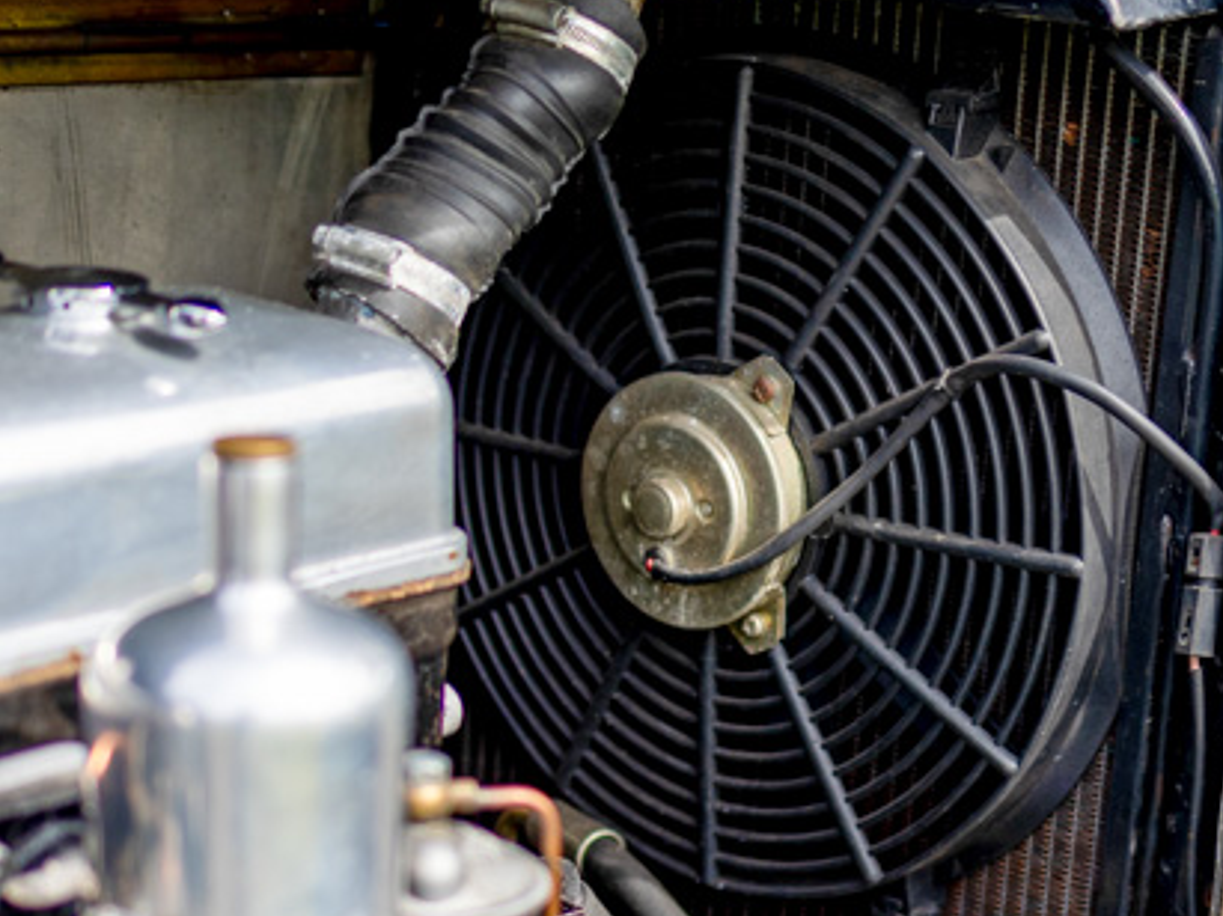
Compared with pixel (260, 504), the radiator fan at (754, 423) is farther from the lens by 1.6ft.
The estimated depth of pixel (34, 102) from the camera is 5.5ft.
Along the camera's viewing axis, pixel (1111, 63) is 5.4ft out.
